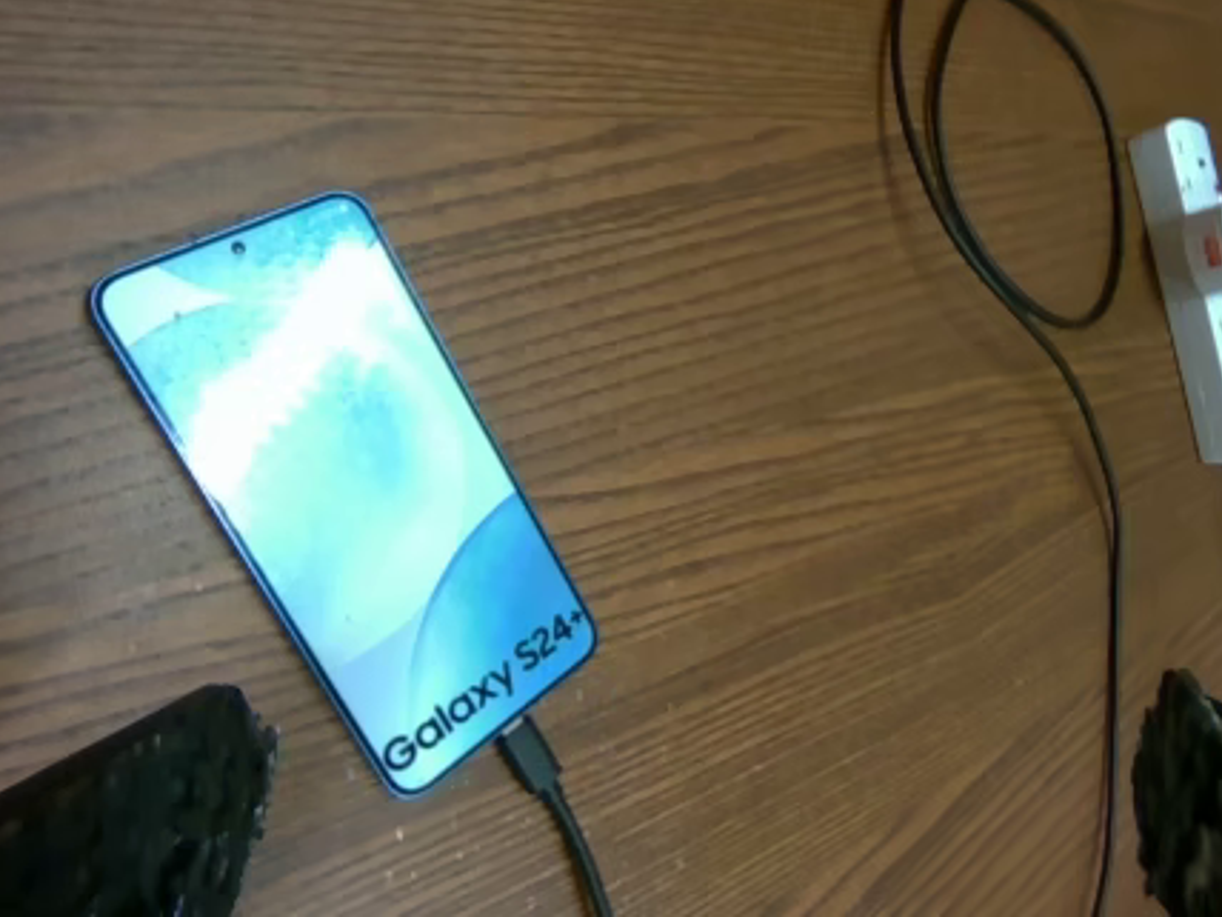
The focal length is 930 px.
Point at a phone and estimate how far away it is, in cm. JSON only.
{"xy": [266, 329], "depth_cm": 24.7}
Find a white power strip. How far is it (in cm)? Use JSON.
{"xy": [1212, 232], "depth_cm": 51.8}
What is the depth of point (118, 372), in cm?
23.2
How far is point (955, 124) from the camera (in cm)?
45.5
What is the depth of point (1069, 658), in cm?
45.4
